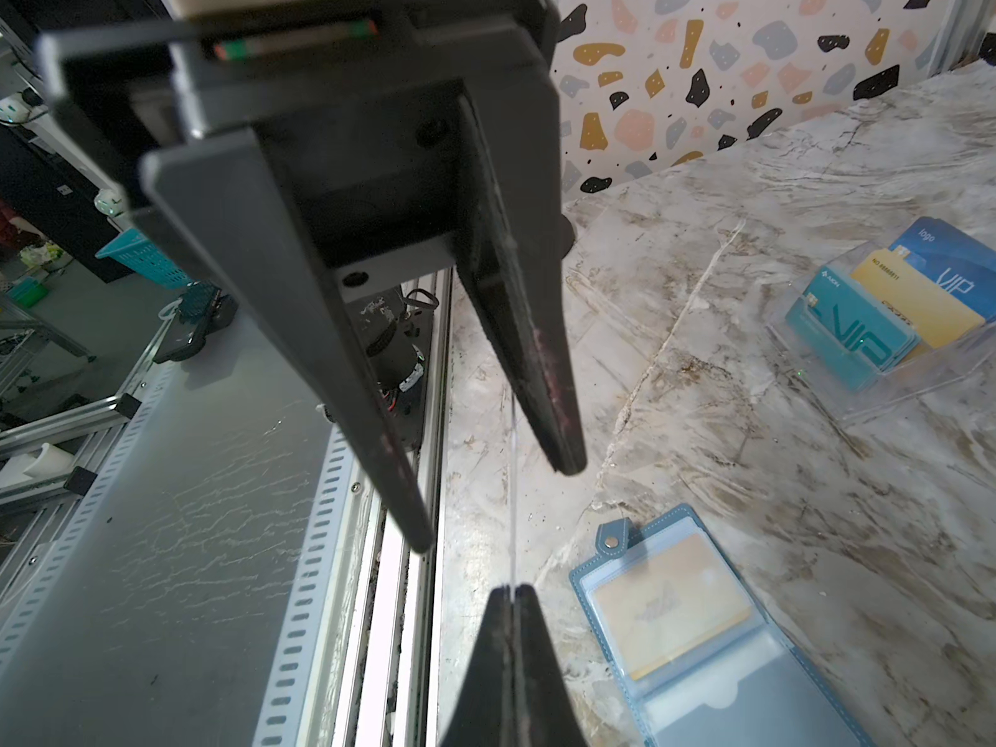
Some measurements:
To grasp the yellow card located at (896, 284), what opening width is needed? I'd estimate 0.033 meters.
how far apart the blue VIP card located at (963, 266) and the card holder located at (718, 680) 0.317 meters
